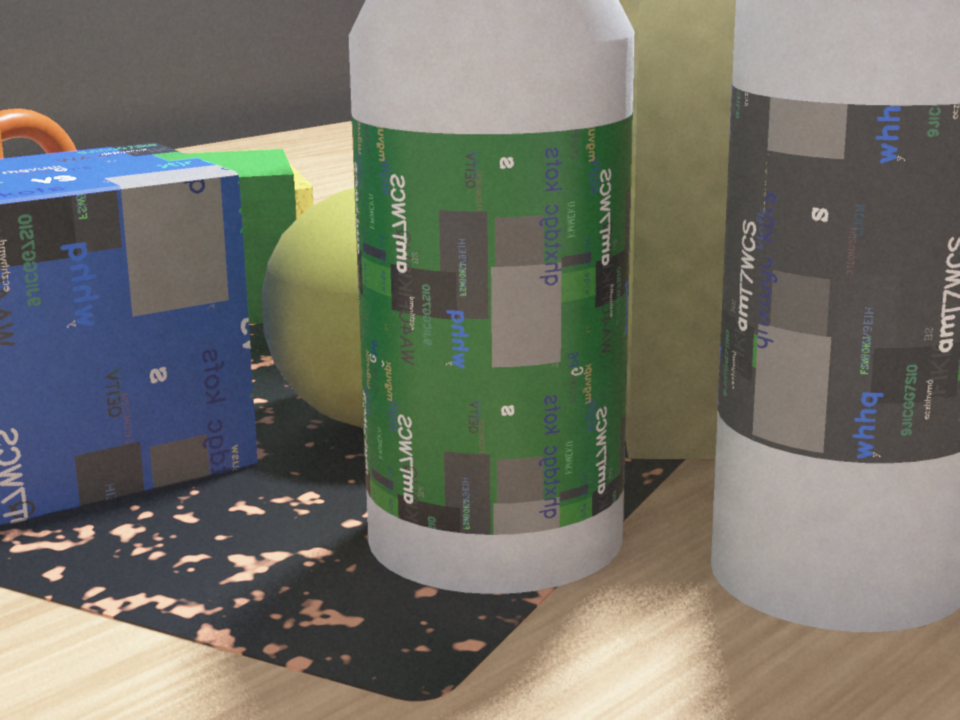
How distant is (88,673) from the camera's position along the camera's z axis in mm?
299

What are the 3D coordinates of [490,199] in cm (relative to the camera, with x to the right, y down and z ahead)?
(0.2, -3.4, 30.0)

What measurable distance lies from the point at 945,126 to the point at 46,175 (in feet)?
0.747

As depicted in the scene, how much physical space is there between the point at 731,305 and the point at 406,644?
10.3 centimetres

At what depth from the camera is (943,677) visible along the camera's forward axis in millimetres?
294

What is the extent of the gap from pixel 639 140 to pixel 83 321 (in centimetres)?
15.3

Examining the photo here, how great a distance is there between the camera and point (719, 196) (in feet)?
1.252

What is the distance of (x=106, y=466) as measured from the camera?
14.90 inches

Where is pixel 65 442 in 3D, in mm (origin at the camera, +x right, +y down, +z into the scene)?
(-108, 22, 370)

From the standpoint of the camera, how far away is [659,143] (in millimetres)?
378

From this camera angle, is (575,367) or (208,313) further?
(208,313)

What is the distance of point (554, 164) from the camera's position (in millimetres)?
300

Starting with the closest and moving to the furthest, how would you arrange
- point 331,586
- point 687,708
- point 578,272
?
1. point 687,708
2. point 578,272
3. point 331,586

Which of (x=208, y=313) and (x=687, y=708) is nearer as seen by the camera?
(x=687, y=708)

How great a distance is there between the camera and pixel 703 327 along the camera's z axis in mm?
393

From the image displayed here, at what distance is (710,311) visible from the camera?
39.2cm

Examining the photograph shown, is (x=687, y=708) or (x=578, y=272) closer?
(x=687, y=708)

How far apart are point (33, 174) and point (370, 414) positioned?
0.391ft

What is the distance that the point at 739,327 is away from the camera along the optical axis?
1.019 ft

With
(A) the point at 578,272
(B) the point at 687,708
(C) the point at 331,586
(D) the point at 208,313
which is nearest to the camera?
(B) the point at 687,708

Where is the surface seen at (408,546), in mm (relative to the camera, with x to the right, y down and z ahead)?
(-17, 44, 334)

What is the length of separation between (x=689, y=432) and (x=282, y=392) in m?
0.138

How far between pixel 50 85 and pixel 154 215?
0.598m
